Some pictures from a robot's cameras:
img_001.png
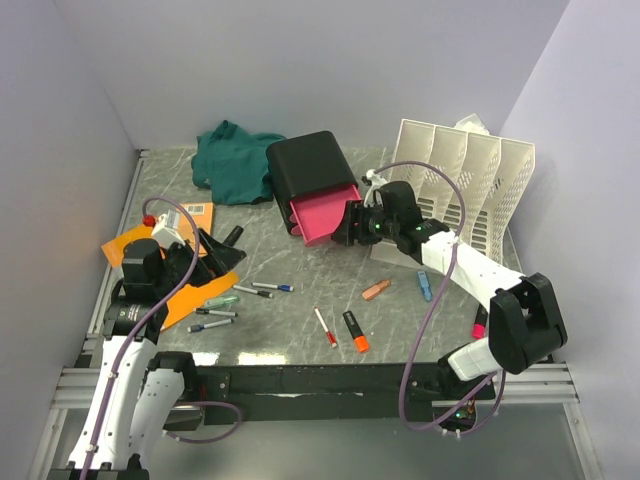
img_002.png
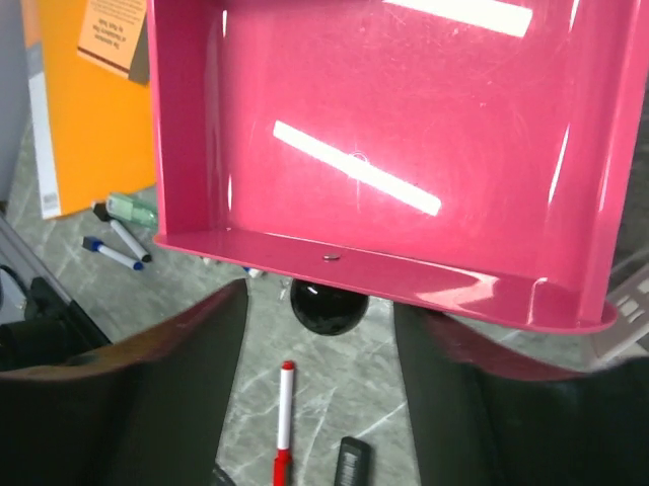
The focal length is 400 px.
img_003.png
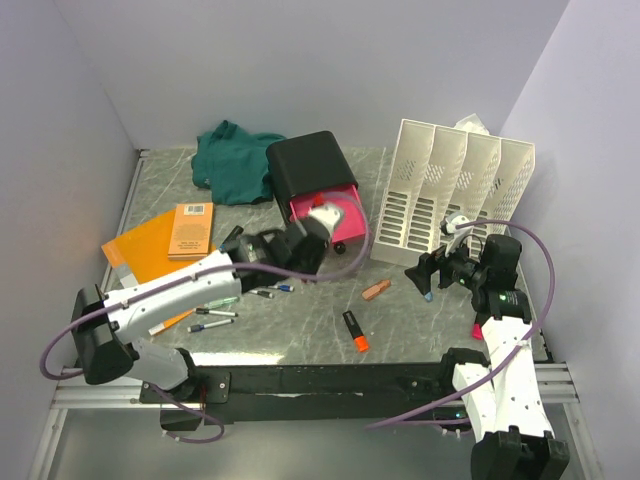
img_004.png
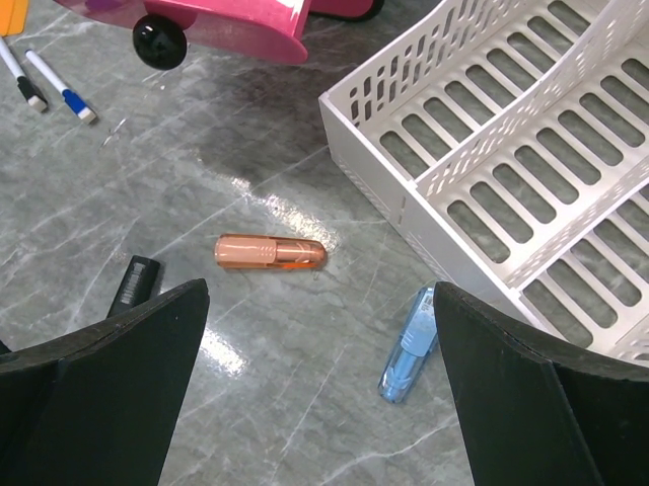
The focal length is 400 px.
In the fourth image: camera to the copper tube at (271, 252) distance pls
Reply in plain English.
The range from the camera to the copper tube at (271, 252) is 12.0 in.
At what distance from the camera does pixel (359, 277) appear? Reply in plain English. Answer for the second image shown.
Seen from the camera, pixel (359, 277) lies at a depth of 5.4 in.
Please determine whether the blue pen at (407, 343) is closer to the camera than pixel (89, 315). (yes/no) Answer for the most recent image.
yes
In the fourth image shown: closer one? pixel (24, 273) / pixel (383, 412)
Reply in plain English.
In the comparison between pixel (24, 273) and pixel (383, 412), the closer to the camera is pixel (383, 412).
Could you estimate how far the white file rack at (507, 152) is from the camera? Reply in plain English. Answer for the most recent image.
Seen from the camera, the white file rack at (507, 152) lies at a depth of 12.3 in.
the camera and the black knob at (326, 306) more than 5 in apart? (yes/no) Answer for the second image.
yes
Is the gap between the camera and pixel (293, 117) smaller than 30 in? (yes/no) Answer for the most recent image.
yes
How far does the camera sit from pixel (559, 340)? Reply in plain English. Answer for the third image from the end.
Pixel (559, 340) has a depth from the camera of 9.0 in.
